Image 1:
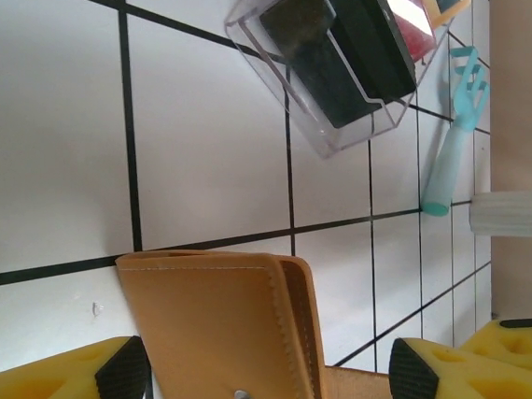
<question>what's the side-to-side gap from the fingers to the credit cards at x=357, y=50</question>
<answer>Right: 4.8 centimetres.</answer>
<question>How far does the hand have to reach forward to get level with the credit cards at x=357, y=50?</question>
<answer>14.4 centimetres.</answer>
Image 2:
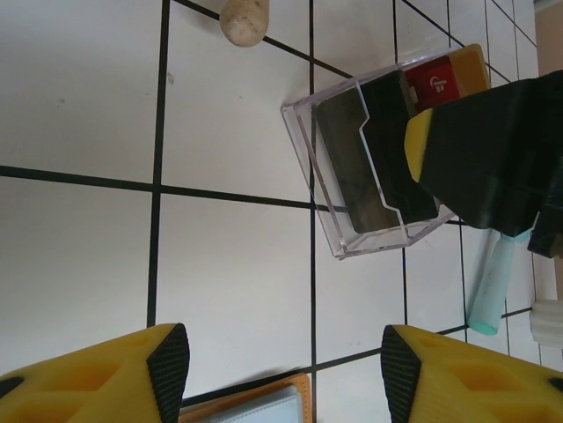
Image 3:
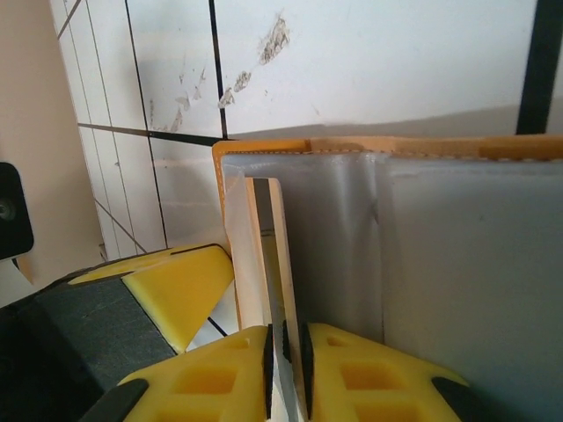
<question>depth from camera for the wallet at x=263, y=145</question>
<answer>10.5 centimetres.</answer>
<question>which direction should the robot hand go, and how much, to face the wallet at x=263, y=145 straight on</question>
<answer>Left: 0.7 centimetres, up: 4.4 centimetres.</answer>
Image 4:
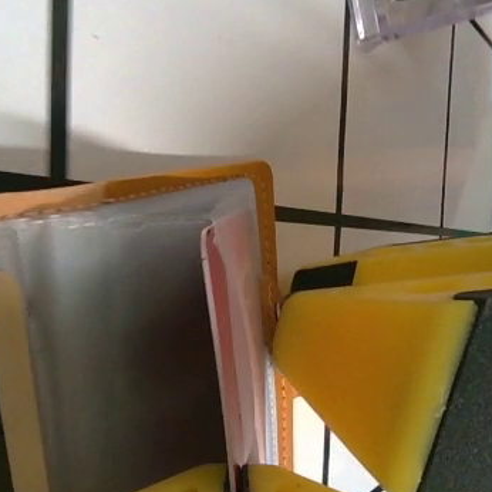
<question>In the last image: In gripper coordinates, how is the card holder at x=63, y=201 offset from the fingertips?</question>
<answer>Left: 2.8 centimetres, up: 4.5 centimetres, forward: 1.6 centimetres.</answer>
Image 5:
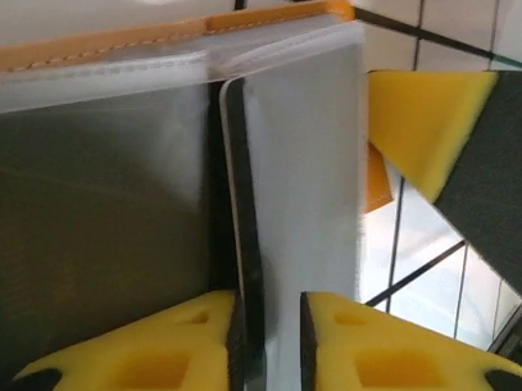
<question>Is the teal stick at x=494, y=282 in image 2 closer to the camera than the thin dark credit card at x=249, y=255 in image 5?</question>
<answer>No.</answer>
